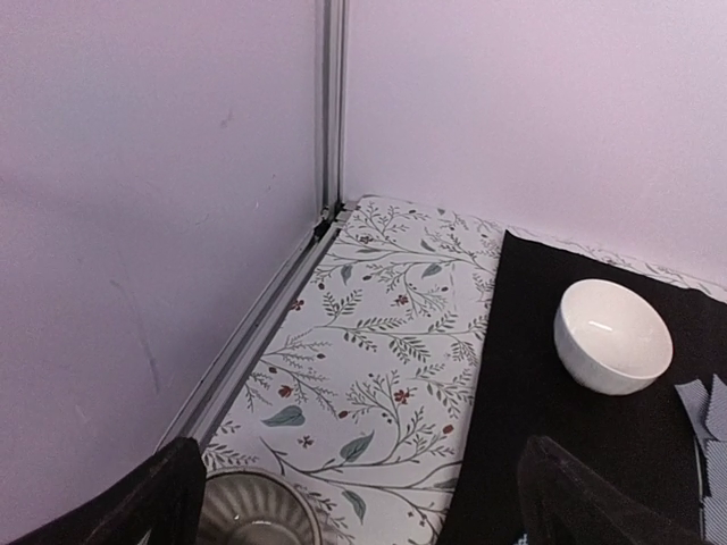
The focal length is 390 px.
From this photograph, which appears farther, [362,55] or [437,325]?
[362,55]

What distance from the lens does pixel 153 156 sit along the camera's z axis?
0.235 metres

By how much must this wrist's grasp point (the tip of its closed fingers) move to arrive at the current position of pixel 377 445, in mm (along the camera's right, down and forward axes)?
(13, 84, 180)

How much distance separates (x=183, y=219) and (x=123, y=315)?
0.090m

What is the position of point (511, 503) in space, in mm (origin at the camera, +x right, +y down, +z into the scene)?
(111, 172, 231)

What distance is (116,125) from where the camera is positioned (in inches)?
7.66

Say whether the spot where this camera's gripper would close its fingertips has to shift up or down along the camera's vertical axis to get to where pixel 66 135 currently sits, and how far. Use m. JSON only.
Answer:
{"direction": "up", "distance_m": 0.124}

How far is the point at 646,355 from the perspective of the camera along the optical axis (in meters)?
0.286

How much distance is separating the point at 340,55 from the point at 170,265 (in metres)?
0.323

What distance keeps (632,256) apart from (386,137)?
0.394m

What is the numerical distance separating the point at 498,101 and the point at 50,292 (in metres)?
0.476

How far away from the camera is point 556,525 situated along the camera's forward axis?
0.242 ft

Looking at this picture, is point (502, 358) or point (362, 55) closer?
point (502, 358)

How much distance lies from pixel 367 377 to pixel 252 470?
154 mm

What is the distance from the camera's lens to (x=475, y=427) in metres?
0.281

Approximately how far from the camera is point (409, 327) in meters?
0.367

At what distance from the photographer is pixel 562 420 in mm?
284

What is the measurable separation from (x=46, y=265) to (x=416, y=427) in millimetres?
281

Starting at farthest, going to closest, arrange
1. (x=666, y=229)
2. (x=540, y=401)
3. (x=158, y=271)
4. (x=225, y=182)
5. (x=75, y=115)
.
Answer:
1. (x=666, y=229)
2. (x=225, y=182)
3. (x=540, y=401)
4. (x=158, y=271)
5. (x=75, y=115)

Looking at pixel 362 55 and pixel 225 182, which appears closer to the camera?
pixel 225 182

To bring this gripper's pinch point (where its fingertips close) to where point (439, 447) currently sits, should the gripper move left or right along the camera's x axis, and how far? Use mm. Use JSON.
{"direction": "right", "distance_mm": 60}

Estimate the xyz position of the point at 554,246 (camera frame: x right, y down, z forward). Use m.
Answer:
(0.262, -0.028, 0.476)

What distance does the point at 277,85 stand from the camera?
14.35 inches

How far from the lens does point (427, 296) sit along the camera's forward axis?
1.308 ft

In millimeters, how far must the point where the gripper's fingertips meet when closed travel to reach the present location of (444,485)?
197

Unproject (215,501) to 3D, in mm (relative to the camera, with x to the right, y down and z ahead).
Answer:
(-84, 135, 186)

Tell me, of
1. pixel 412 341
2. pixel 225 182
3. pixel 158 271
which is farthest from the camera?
pixel 412 341
